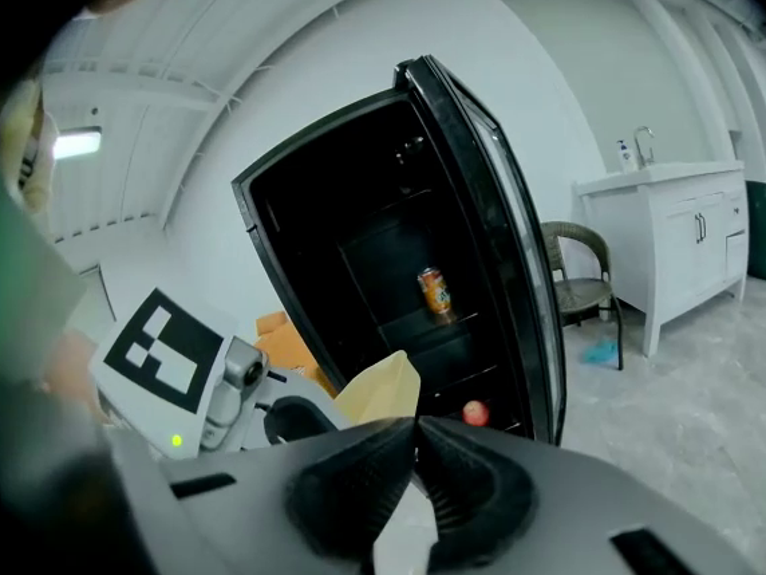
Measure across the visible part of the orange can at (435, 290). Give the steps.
Real span ~ 12.4 cm
Edges: (426, 268), (444, 313)
Span in pixels = sqrt((444 - 426)**2 + (313 - 268)**2) = 48 px
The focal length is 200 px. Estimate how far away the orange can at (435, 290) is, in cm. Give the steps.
Depth = focal length * real span / span in pixels = 200 * 12.4 / 48 = 51.7 cm
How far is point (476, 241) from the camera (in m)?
0.309
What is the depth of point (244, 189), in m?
0.263
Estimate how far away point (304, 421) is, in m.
0.146
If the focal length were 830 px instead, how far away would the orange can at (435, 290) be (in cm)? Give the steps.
Depth = focal length * real span / span in pixels = 830 * 12.4 / 48 = 214.4 cm
